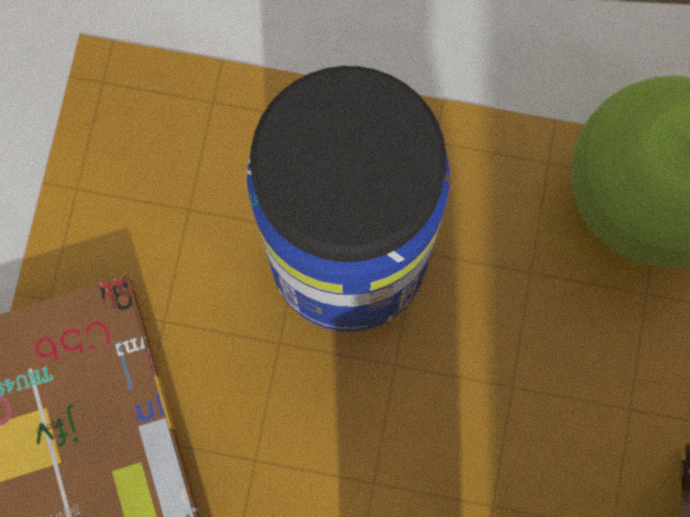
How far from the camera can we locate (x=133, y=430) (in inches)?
17.75

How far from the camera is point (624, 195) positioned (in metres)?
0.42

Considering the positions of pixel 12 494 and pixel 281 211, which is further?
pixel 12 494

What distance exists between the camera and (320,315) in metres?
0.44

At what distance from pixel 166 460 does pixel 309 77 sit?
0.555 feet

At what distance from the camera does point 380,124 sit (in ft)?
1.13

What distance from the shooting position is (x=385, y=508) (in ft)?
1.50

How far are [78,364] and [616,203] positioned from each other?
20.4 cm

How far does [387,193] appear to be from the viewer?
1.120 feet

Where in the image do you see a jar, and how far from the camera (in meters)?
(348, 194), 0.341 meters

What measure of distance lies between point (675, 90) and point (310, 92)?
0.15 m

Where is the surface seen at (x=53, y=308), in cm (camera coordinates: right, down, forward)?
(-10.9, 1.9, 46.1)

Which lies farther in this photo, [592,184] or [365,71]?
[592,184]

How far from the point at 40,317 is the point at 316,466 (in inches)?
4.62

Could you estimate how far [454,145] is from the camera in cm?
48.5

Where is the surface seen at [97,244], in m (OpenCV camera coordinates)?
(-0.096, -0.006, 0.478)

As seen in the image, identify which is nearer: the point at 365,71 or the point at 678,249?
the point at 365,71

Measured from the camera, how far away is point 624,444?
0.46 metres
